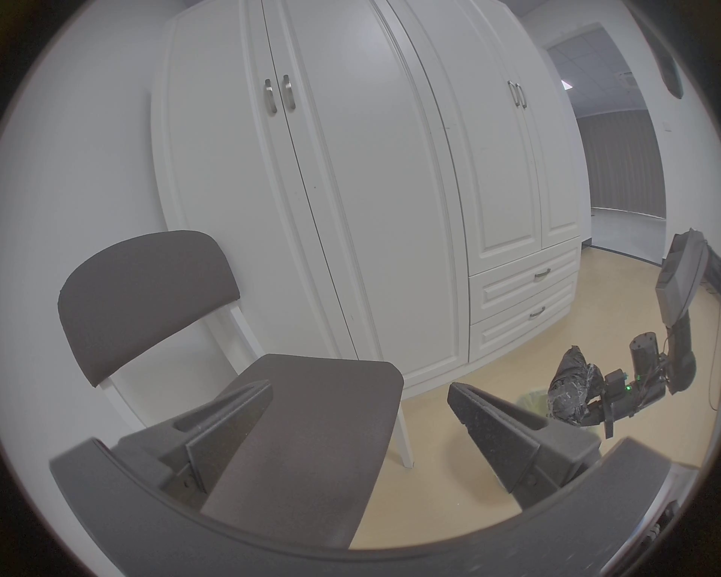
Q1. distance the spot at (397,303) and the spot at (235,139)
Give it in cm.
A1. 60.6 cm

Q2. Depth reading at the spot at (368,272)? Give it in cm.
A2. 50.5 cm

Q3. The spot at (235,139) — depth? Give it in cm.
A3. 34.5 cm

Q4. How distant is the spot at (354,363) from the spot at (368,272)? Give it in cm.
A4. 23.9 cm

